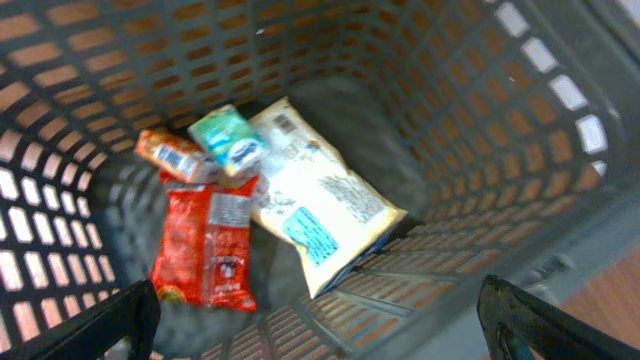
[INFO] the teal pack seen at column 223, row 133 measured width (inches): 2
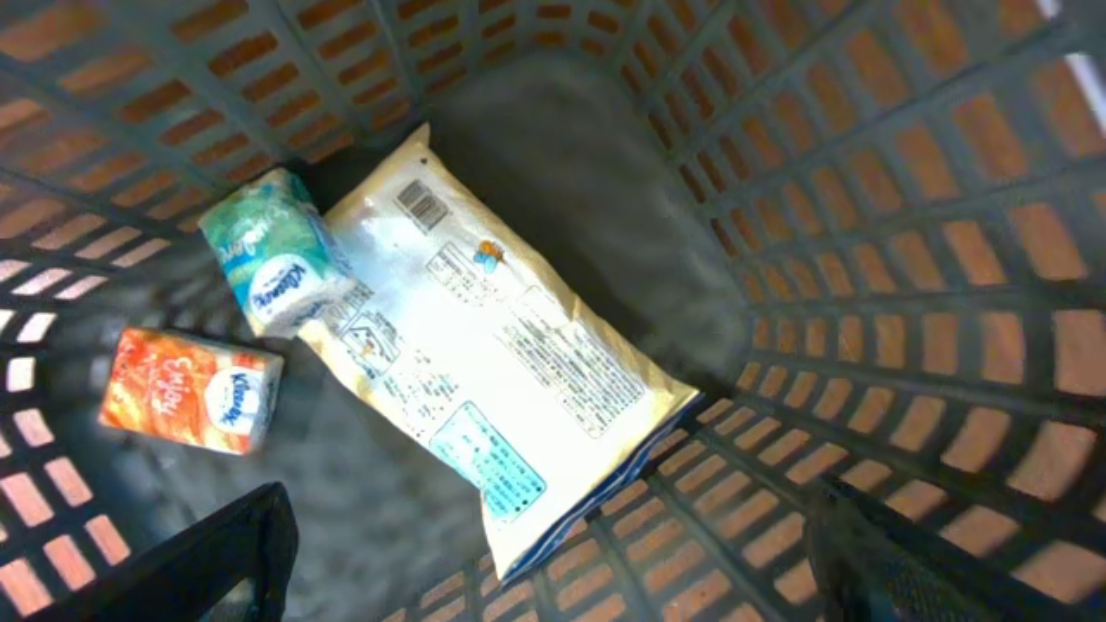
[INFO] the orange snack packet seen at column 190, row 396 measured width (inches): 2
